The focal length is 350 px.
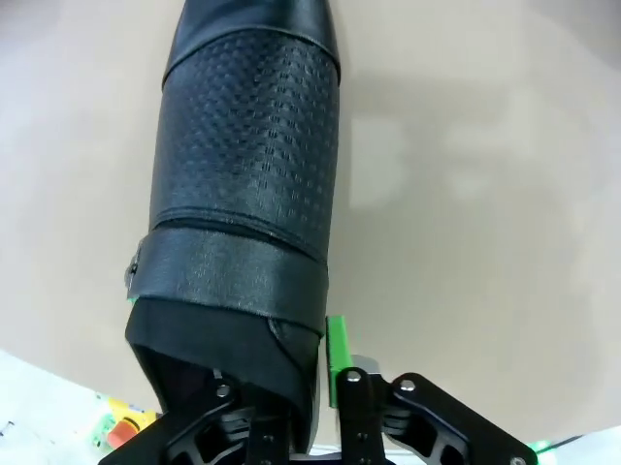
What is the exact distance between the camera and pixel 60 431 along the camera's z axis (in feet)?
1.220

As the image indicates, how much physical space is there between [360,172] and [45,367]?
1.218 feet

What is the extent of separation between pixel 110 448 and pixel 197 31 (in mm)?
600

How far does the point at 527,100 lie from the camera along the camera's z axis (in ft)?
0.463

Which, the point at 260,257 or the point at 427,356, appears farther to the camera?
the point at 427,356

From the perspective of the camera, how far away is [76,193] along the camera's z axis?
0.665 feet

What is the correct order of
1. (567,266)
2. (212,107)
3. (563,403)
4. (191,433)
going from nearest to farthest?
1. (191,433)
2. (212,107)
3. (567,266)
4. (563,403)

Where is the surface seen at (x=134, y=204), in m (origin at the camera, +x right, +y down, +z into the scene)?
(-0.107, -0.021, 0.197)

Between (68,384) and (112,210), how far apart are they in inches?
17.46

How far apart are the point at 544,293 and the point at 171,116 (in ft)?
0.679

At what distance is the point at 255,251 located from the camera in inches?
3.82

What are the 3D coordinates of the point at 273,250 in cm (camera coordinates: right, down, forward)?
(-1.0, 0.3, 9.9)

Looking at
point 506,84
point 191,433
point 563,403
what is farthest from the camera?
point 563,403

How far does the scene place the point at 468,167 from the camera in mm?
158

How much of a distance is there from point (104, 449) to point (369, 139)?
23.26 inches

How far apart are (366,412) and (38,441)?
21.22 inches

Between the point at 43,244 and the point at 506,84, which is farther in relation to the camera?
the point at 43,244

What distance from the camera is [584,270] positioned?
6.36 inches

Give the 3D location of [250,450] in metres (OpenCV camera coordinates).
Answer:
(-0.015, 0.052, 0.075)

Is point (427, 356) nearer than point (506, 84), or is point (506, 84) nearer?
point (506, 84)

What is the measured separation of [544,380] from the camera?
0.189m

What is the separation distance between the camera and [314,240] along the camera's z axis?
0.355 ft

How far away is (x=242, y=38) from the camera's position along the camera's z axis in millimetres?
114
